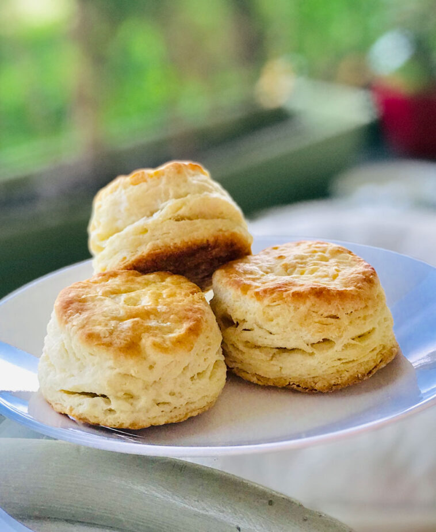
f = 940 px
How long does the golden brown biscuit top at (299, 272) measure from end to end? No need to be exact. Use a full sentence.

At full length, the golden brown biscuit top at (299, 272) measures close to 59 mm.

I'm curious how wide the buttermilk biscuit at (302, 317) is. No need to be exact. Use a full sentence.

For the buttermilk biscuit at (302, 317), the width is 64 mm.

